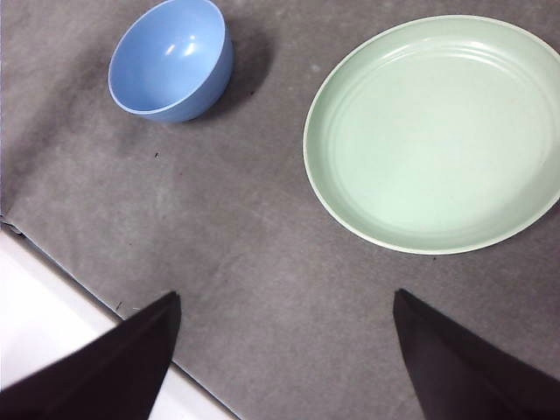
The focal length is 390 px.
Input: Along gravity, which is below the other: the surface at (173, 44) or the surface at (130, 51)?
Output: The surface at (173, 44) is lower.
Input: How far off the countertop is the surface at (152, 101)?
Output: Its height is 0.8 inches.
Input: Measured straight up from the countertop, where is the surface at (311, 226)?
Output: Its height is 0.0 inches.
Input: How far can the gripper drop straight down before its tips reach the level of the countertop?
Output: I'd estimate 7.6 inches.
